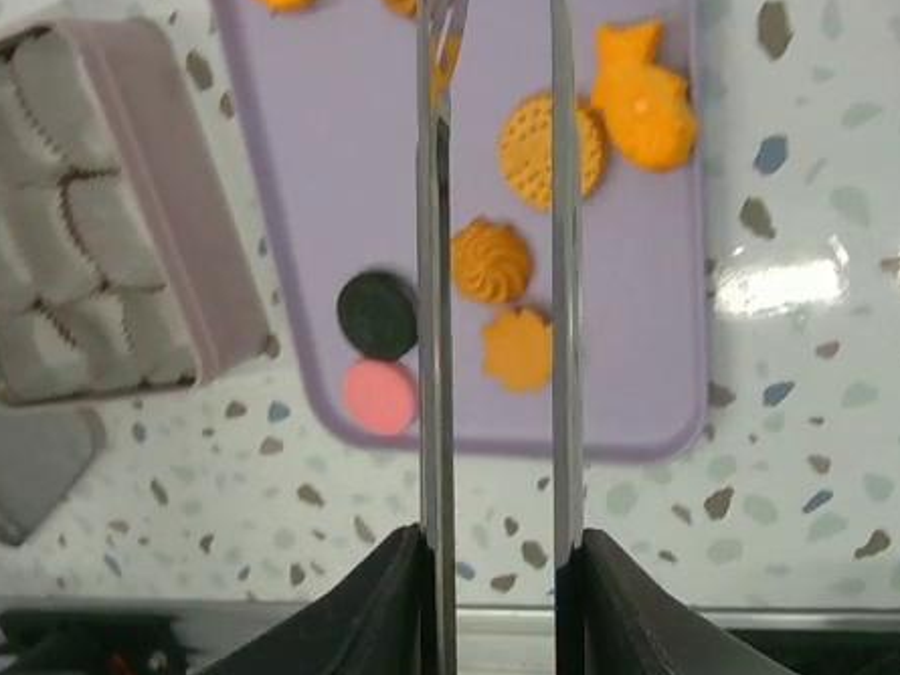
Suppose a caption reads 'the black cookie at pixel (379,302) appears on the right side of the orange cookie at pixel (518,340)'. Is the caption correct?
no
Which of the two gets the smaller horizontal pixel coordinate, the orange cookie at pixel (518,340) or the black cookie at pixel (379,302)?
the black cookie
